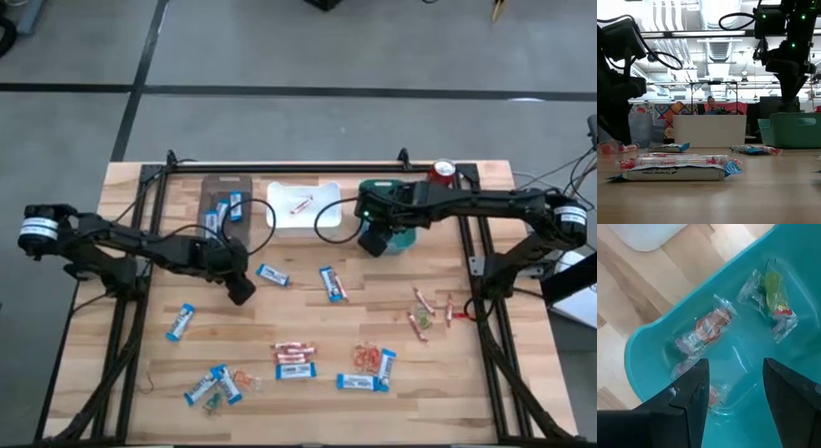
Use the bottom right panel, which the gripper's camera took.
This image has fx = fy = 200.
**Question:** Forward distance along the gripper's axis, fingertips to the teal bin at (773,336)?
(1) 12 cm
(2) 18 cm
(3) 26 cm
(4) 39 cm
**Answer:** 1

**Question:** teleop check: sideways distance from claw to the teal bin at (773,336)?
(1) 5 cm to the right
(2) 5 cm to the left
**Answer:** 1

